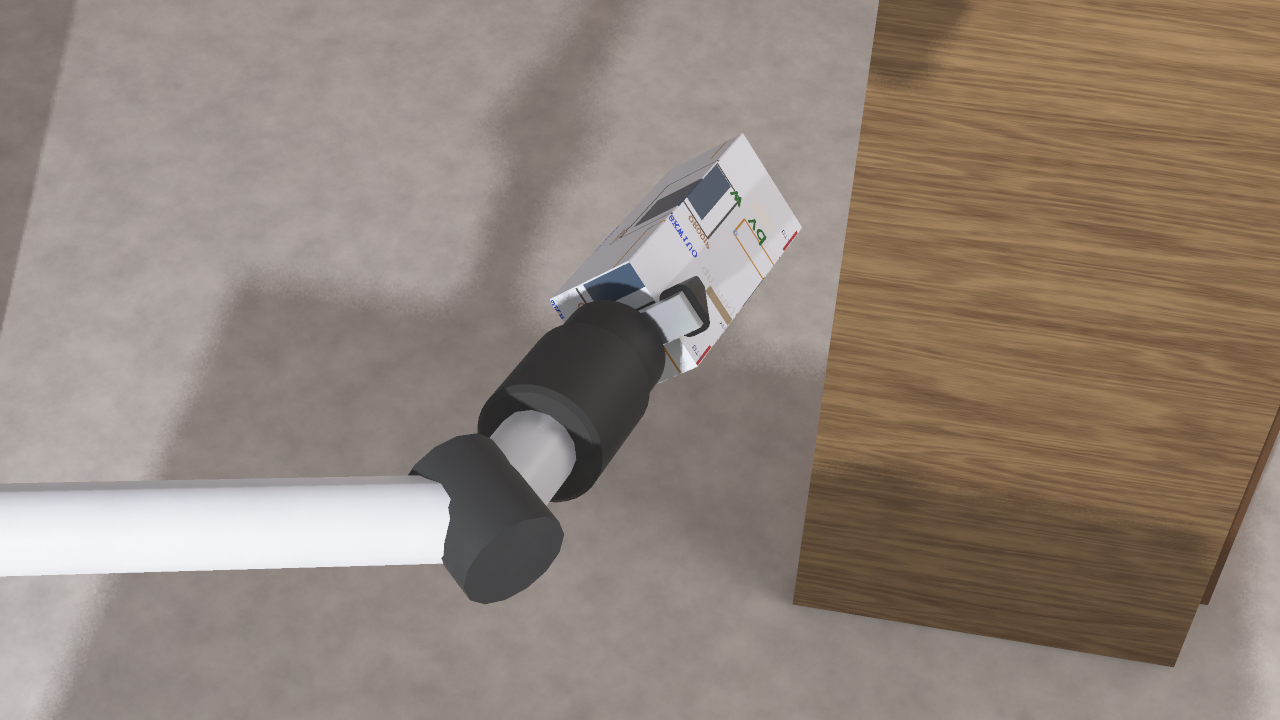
Need to know if the box at (688,238) is further from the camera than the spot at pixel (488,470).
Answer:
Yes
Need to know if the spot at pixel (687,231) is further from the camera than the spot at pixel (669,385).
Answer:
No
Need to know if the spot at pixel (1146,426) is further from the camera than the spot at pixel (739,305).
Answer:
Yes
what's the real distance the box at (688,238) to the spot at pixel (597,368)
Reply in plain English.
Answer:
Close to 15.8 cm.
please estimate depth for the spot at pixel (597,368)
Reply in plain English.
Answer:
I'd say 106.0 cm.
How far does the spot at pixel (342,487) lie from the point of view of this shot? Reply in plain English.
Answer:
That's 96.3 cm.
